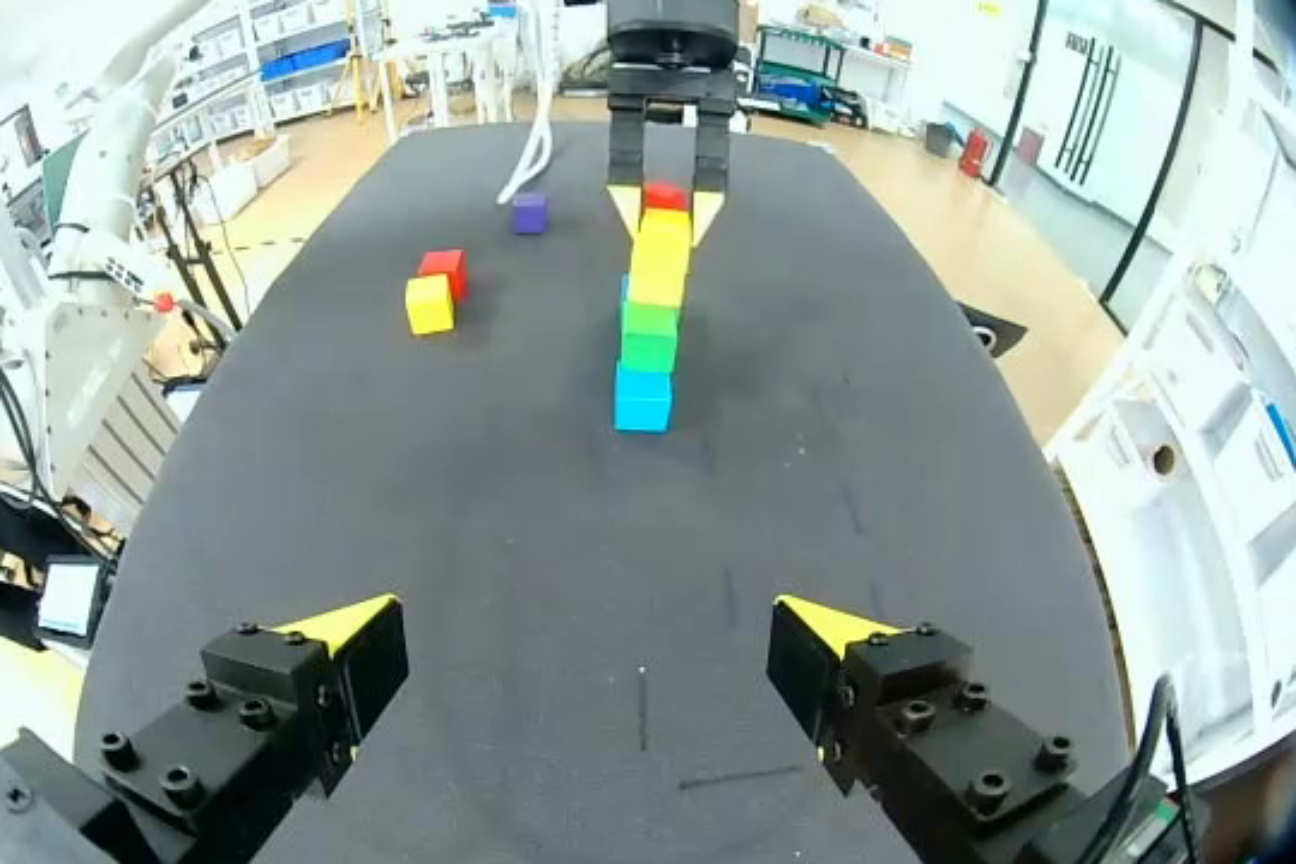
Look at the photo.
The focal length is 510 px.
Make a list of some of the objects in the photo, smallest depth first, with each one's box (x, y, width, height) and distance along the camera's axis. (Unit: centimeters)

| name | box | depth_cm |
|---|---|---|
| yellow cube | [626, 262, 60, 48] | 26.2 |
| yellow cube | [631, 228, 60, 46] | 26.9 |
| green cube | [619, 302, 60, 72] | 26.9 |
| blue cube | [614, 365, 58, 67] | 28.5 |
| yellow cube | [638, 209, 56, 38] | 29.1 |
| yellow cube | [406, 274, 48, 62] | 33.5 |
| purple cube | [511, 192, 39, 43] | 42.9 |

